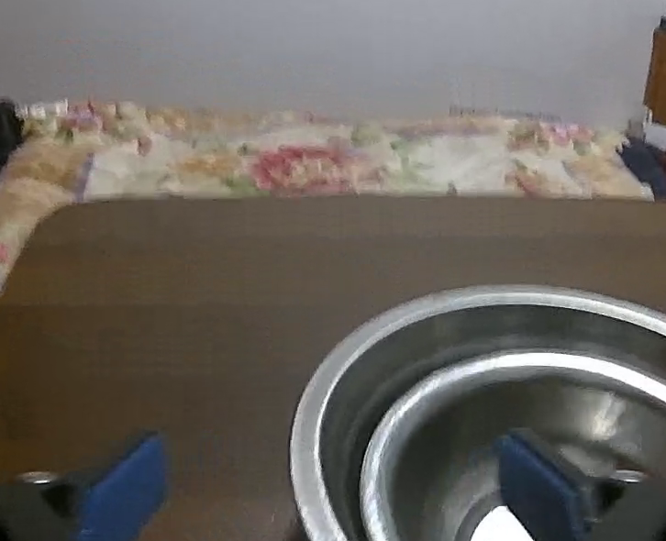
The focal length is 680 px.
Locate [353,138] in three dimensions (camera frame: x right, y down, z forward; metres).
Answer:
(0.042, -0.270, 1.386)

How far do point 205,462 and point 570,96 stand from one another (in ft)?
7.22

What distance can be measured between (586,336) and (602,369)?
14mm

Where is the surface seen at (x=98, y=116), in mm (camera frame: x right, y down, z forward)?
(-476, -313, 1309)

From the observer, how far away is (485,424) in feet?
0.74

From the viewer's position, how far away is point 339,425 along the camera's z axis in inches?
7.86

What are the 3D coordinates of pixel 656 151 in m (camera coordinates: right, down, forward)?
(0.749, -0.279, 1.444)

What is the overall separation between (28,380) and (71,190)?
827 millimetres

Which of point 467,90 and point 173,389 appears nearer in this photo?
point 173,389

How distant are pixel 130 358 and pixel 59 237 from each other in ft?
0.49

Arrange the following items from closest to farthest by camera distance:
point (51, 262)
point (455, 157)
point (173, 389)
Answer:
point (173, 389) < point (51, 262) < point (455, 157)

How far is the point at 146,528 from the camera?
0.23 m

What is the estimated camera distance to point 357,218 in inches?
18.22

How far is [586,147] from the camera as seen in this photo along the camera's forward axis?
1.43 meters

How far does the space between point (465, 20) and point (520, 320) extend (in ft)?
6.54

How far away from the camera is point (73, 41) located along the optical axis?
1924 millimetres

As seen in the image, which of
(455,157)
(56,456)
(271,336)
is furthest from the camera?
(455,157)

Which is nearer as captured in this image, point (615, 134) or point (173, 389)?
point (173, 389)

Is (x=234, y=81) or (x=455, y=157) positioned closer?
(x=455, y=157)

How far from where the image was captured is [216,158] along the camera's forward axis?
4.118ft

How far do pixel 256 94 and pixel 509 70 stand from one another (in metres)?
0.82

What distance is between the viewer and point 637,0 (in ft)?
6.63

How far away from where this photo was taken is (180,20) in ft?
6.36
